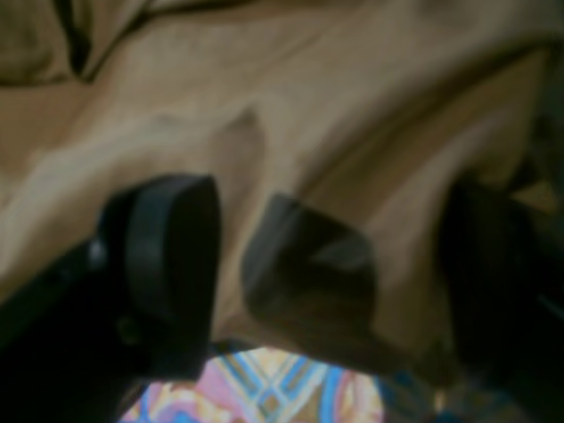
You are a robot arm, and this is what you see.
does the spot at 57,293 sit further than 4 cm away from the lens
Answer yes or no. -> yes
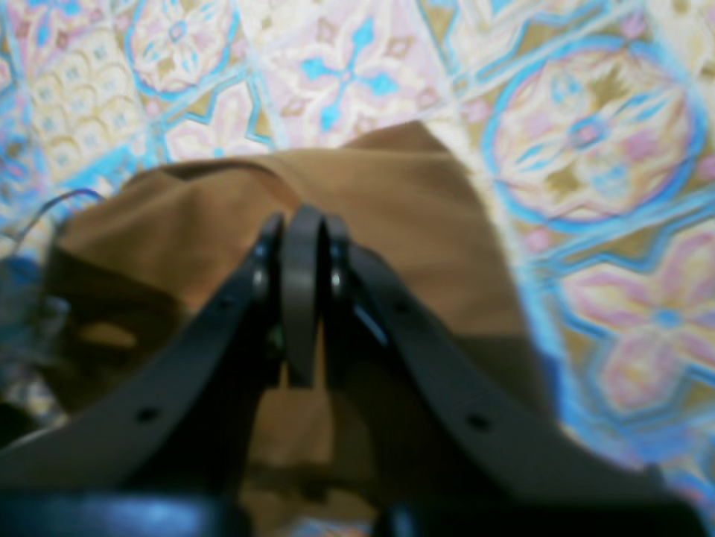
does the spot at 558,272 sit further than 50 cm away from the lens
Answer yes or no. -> no
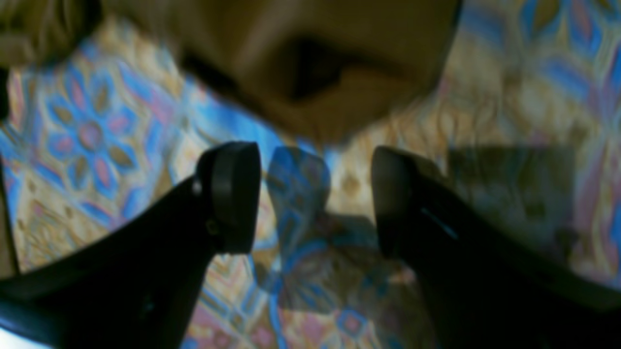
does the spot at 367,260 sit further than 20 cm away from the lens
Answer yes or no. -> no
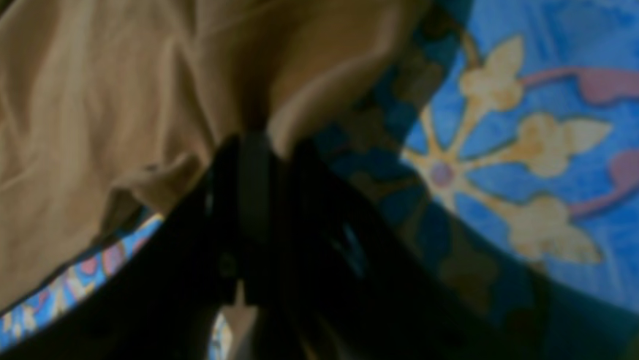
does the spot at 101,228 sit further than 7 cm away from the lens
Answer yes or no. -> yes
